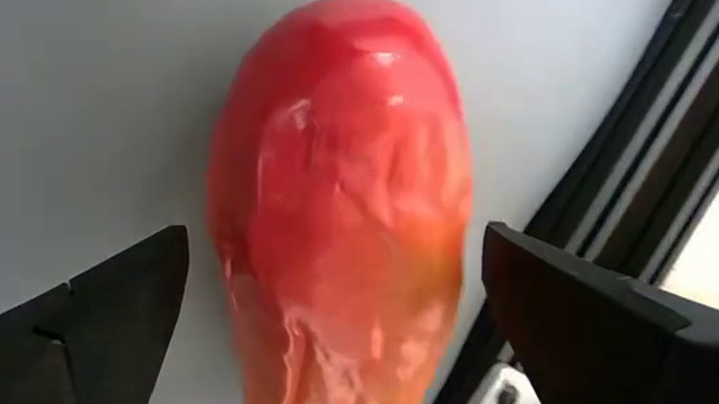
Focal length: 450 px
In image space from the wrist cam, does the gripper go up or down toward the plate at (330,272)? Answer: no plate visible
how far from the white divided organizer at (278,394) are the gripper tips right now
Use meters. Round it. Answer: not in the image
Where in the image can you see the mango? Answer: (338,190)
